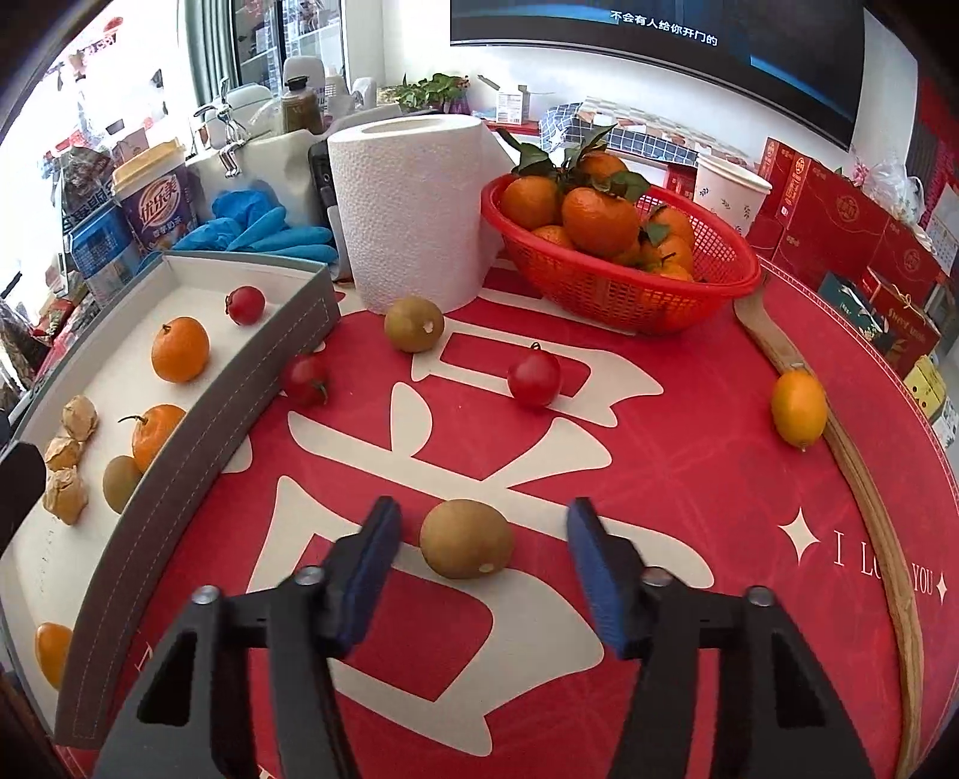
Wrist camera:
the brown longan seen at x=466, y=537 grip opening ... 3 cm
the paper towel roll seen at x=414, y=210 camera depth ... 15 cm
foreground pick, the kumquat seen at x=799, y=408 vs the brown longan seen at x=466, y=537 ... the brown longan
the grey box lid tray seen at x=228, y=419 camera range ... 13 cm
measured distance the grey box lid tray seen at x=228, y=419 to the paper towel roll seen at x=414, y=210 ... 12 cm
